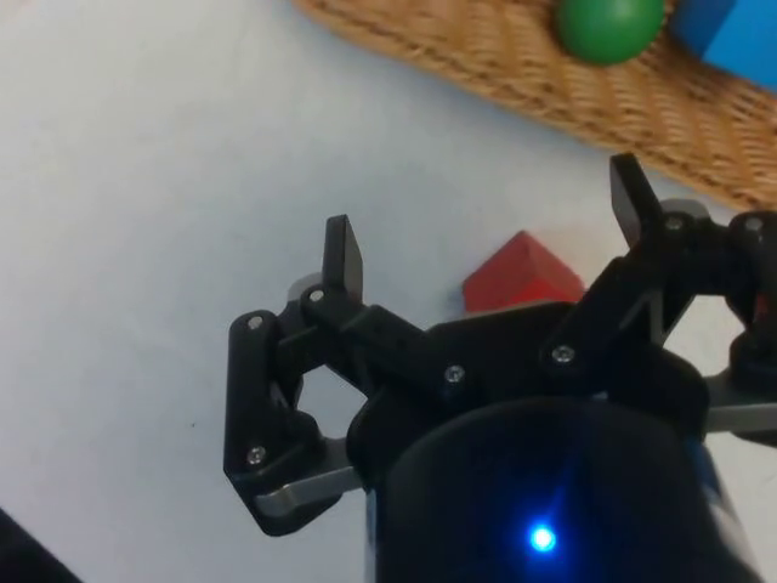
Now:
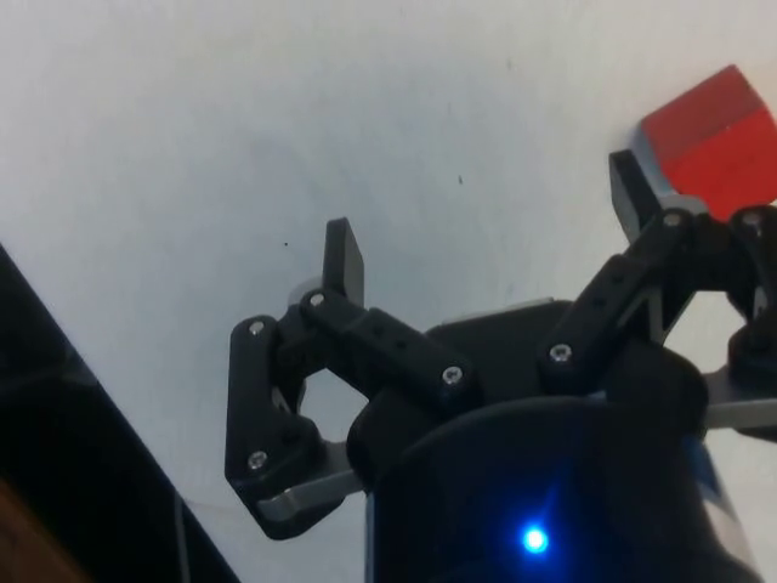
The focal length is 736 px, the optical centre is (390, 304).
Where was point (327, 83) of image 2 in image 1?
[190, 294]
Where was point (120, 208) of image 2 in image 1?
[41, 418]
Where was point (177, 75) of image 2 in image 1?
[63, 309]
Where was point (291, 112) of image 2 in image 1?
[166, 321]
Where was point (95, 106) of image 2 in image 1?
[0, 342]
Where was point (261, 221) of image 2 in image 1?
[165, 409]
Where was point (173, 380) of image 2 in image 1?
[123, 552]
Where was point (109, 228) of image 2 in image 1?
[36, 436]
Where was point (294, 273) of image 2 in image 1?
[205, 447]
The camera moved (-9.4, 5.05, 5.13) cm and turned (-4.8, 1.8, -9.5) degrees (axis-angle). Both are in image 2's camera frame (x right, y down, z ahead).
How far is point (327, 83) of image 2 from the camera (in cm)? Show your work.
Match in image 1: (190, 294)
Lens distortion: small
Without the rotation = (190, 294) rotated by (4.8, -1.8, 9.5) degrees = (173, 197)
Disparity in x = 173 - 327 = -154 px
Pixels from centre = 173 - 390 = -217 px
Depth = (focal length × move right - pixels from centre × move ahead) / disparity = (736 × (-9.4) - (-217) × 5.13) / (-154) = (-6918.4 - (-1113.21)) / (-154) = -5805.19 / (-154) = 37.7 cm
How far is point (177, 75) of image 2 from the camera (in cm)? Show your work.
Match in image 1: (63, 309)
Lens distortion: small
Without the rotation = (63, 309) rotated by (4.8, -1.8, 9.5) degrees = (42, 190)
Disparity in x = 42 - 177 = -135 px
Pixels from centre = 42 - 390 = -348 px
Depth = (focal length × move right - pixels from centre × move ahead) / disparity = (736 × (-9.4) - (-348) × 5.13) / (-135) = (-6918.4 - (-1785.24)) / (-135) = -5133.16 / (-135) = 38.0 cm
